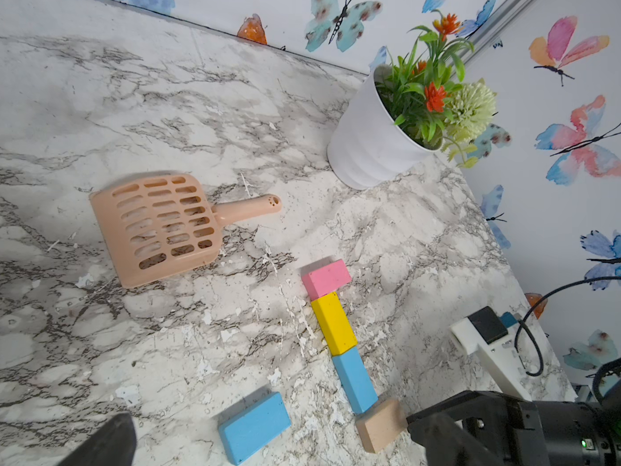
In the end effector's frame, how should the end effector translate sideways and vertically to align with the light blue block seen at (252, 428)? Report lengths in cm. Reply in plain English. The sideways and vertical offset from the gripper's axis to the light blue block seen at (252, 428) is 2.2 cm left and 14.3 cm down.
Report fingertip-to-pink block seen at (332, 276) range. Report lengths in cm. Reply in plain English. About 26.7 cm from the pink block seen at (332, 276).
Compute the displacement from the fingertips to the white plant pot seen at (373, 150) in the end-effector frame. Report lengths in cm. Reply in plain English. About 12.4 cm right, 2.8 cm up and 34.2 cm forward.
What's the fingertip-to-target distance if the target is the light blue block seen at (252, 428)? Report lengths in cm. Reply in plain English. I estimate 17.6 cm.
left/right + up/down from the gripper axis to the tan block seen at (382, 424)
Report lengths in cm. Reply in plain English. The sideways and vertical offset from the gripper's axis to the tan block seen at (382, 424) is 10.7 cm right and 19.6 cm down.
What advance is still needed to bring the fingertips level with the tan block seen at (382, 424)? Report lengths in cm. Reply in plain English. It's 14.0 cm.
